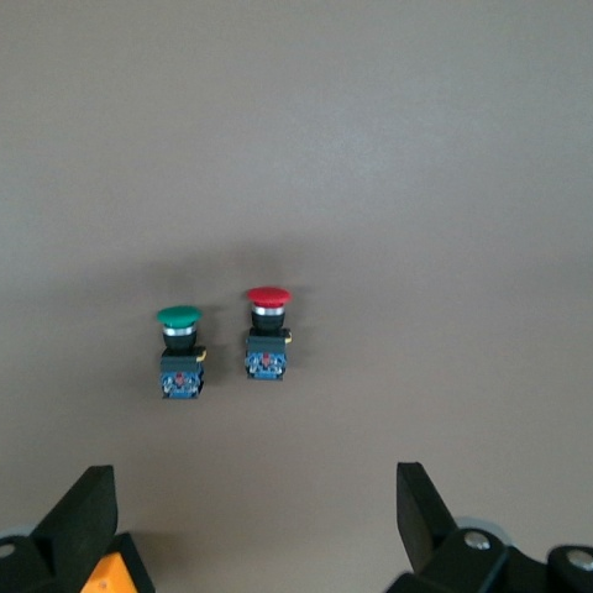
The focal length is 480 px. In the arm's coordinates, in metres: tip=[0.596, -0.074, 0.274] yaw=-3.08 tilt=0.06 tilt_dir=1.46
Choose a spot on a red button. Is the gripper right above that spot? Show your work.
Red button: pixel (269, 297)
Where the gripper would land: (275, 316)
Error right in the image ~ -0.005 m
Error up in the image ~ 0.017 m
Image right, in the arm's axes = (cos(yaw), sin(yaw)) = (cos(-3.08), sin(-3.08)) = (-0.998, -0.062)
Image up, in the arm's axes = (-sin(yaw), cos(yaw)) = (0.062, -0.998)
Move = error right * image right + error up * image up = -0.005 * (-0.998, -0.062) + 0.017 * (0.062, -0.998) = (0.006, -0.017) m
Goal = tip + move = (0.596, -0.074) + (0.006, -0.017) = (0.602, -0.091) m
Distance to move = sqrt(0.006**2 + (-0.017)**2) = 0.018 m
Lined up (within 0.02 m)? 0.018 < 0.02, so yes
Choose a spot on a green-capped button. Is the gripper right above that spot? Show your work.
Green-capped button: pixel (179, 318)
Where the gripper would land: (275, 316)
Error right in the image ~ -0.083 m
Error up in the image ~ 0.000 m
Image right, in the arm's axes = (cos(yaw), sin(yaw)) = (cos(-3.08), sin(-3.08)) = (-0.998, -0.062)
Image up, in the arm's axes = (-sin(yaw), cos(yaw)) = (0.062, -0.998)
Move = error right * image right + error up * image up = -0.083 * (-0.998, -0.062) + 0.000 * (0.062, -0.998) = (0.083, 0.005) m
Goal = tip + move = (0.596, -0.074) + (0.083, 0.005) = (0.679, -0.069) m
Distance to move = sqrt(0.083**2 + 0.005**2) = 0.083 m
Lined up (within 0.02 m)? 0.083 >= 0.02, so no
